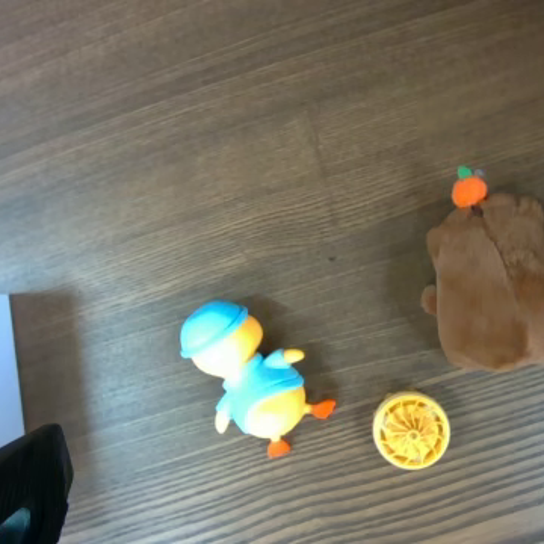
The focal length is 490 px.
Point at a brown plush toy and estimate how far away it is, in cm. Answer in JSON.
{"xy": [499, 296], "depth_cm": 27.2}
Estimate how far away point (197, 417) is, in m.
0.368
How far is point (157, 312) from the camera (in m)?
0.377
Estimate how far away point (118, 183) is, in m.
0.388
